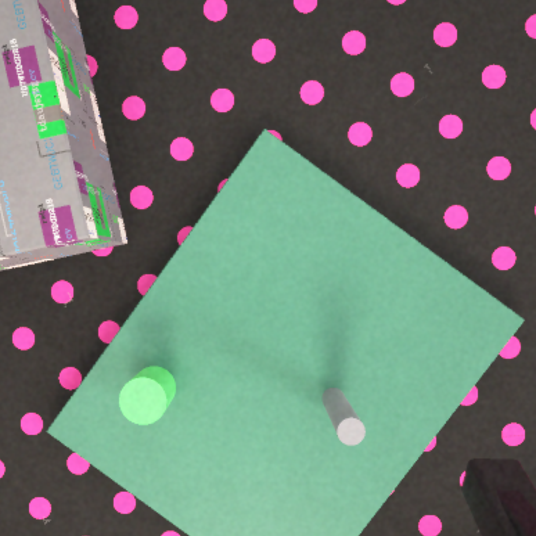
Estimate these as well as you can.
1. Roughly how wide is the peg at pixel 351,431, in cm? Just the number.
0.9
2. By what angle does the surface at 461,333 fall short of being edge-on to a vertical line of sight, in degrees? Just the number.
90
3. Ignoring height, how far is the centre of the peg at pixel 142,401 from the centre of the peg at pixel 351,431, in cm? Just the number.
7.1
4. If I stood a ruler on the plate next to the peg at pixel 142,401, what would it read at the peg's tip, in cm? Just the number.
2.2
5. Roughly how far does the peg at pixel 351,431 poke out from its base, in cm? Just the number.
4.3
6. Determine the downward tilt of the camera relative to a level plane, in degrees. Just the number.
89
